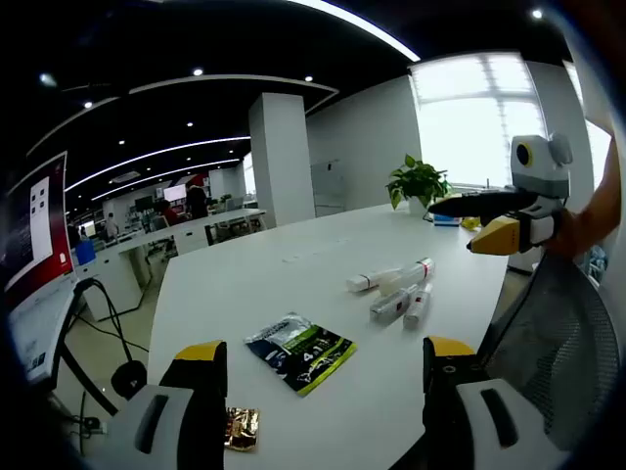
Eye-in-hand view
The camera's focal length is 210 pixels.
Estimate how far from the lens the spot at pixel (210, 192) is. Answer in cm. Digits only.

530.5

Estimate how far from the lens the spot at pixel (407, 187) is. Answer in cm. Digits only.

110.4

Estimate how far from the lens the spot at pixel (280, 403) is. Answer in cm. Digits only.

19.8

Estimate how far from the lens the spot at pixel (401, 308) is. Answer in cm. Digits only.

34.8

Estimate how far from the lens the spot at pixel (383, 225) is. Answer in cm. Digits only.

101.4

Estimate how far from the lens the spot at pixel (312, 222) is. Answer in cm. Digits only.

125.9

